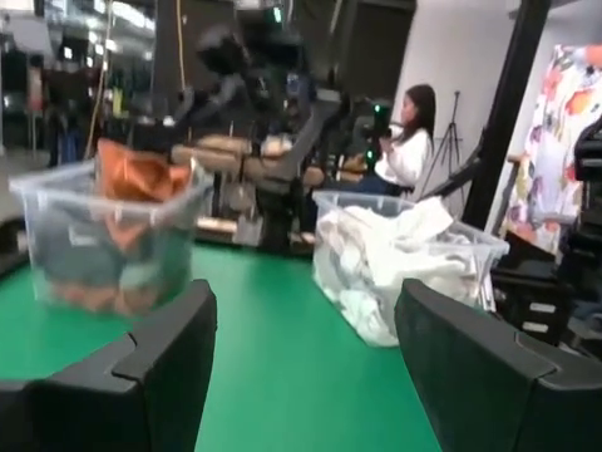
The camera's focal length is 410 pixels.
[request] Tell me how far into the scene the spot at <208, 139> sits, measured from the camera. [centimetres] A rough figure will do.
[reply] Depth: 250 cm.
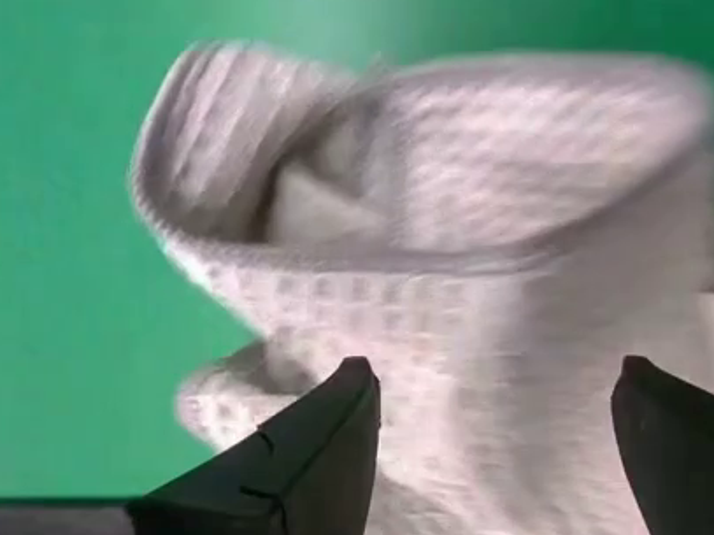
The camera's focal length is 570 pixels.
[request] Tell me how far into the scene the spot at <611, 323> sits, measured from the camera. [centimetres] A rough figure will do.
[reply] Depth: 14 cm.
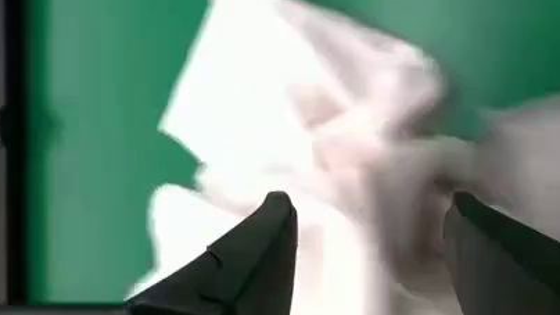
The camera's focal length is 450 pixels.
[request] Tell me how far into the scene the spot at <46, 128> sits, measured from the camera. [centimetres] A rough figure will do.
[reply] Depth: 35 cm.
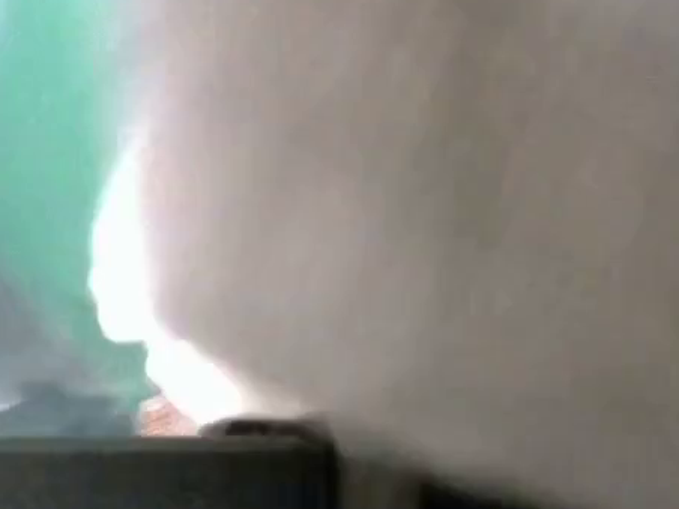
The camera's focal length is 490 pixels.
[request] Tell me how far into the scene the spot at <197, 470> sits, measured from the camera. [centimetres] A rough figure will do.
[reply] Depth: 4 cm.
